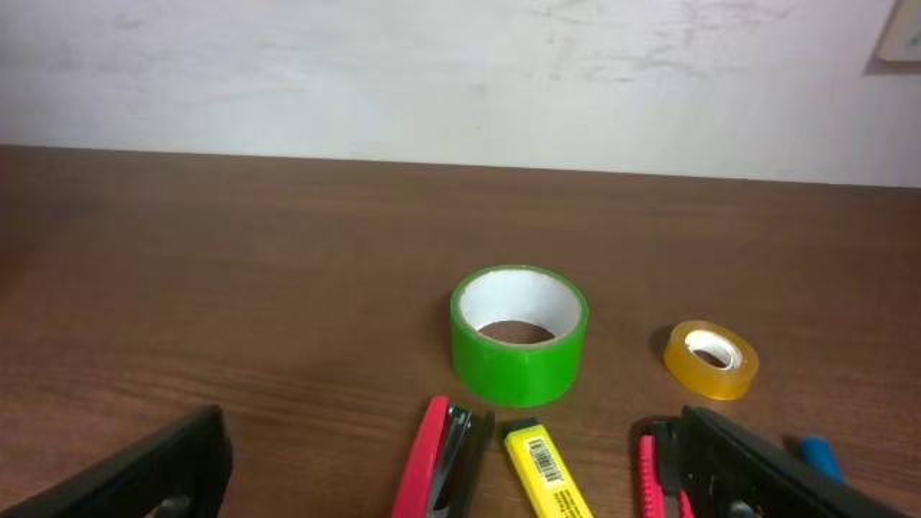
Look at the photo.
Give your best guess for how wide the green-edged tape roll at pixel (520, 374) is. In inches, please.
Approximately 3.2 in
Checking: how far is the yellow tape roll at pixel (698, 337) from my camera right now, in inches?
Approximately 12.8 in
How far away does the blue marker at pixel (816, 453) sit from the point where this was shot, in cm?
Approximately 25.2 cm
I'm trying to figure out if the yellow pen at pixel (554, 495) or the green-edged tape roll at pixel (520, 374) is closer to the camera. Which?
The yellow pen
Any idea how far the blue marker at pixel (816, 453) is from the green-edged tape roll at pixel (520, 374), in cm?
Approximately 16.5 cm
